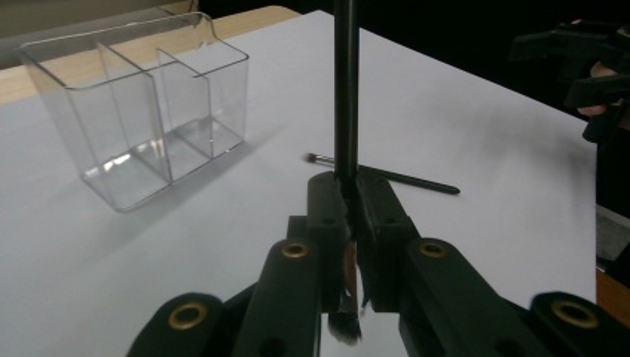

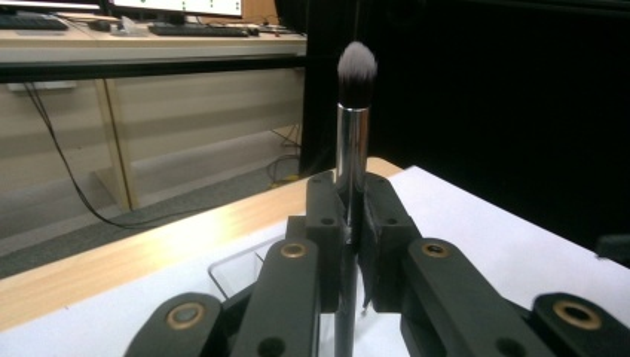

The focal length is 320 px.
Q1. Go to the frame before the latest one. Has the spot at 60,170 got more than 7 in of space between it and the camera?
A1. yes

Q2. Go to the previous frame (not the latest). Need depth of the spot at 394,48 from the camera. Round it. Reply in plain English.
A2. It's about 22 in away.

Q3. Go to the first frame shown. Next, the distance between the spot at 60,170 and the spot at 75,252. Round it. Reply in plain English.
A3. My estimate is 3 in.

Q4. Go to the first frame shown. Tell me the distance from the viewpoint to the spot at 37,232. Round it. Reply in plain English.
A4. 8 in or so.

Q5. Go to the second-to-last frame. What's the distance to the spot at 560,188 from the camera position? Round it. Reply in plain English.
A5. 14 in, roughly.

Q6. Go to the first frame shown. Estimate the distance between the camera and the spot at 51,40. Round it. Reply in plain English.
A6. The spot at 51,40 sits about 7 in away.

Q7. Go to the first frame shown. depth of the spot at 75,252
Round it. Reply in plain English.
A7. Approximately 8 in.

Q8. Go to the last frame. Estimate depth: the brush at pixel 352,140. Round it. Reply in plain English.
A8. The depth is 3 in.

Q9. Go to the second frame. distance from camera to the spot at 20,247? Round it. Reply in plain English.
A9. Around 49 in.

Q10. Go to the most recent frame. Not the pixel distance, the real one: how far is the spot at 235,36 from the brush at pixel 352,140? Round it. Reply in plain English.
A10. Looks like 65 in.

